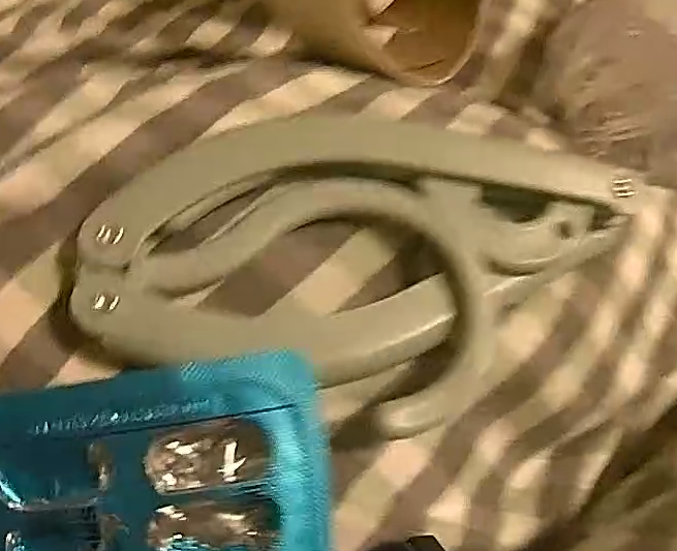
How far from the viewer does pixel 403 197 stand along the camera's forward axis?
0.415ft

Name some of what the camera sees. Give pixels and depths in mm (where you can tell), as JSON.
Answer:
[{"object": "blue blister pack", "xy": [144, 453], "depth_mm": 103}, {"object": "grey folding hanger", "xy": [331, 271]}]

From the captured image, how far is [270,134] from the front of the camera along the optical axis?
12.5 centimetres

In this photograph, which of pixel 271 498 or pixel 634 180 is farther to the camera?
pixel 634 180

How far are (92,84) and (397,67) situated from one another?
8.4cm

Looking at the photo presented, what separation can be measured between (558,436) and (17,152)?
14.3 cm

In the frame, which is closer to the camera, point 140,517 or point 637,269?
point 140,517

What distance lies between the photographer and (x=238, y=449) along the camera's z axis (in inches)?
4.21

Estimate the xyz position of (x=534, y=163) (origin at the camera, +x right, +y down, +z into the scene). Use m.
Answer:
(0.043, -0.024, 0.133)

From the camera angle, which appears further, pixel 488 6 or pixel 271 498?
pixel 488 6

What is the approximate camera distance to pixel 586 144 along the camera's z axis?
0.193 meters

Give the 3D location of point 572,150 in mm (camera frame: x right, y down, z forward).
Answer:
(72, -38, 181)

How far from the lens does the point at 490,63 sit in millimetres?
204

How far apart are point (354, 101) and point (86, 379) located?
93 mm

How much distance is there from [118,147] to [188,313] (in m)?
0.042

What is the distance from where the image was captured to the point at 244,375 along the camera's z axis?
0.109 meters

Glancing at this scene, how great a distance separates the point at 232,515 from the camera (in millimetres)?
104

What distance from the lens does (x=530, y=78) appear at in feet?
0.676
